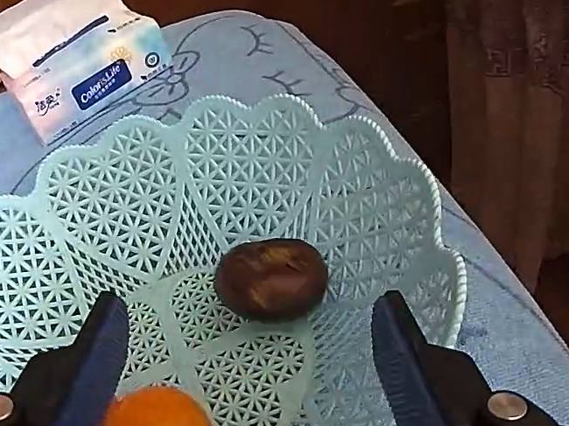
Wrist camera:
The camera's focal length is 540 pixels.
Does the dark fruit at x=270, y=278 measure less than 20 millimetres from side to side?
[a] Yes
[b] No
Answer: [b]
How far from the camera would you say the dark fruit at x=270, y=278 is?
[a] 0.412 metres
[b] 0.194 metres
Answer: [b]
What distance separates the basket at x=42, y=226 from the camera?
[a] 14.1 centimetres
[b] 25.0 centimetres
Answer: [b]
